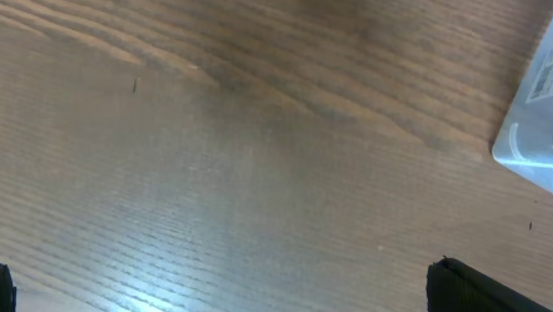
How far must the end effector move forward until its tips are level with the container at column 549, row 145? Round it. Spell it out. fifteen centimetres
To get my fingers lined up with the container, which way and how far do I move sideways? Round it. Spell it out. nineteen centimetres right
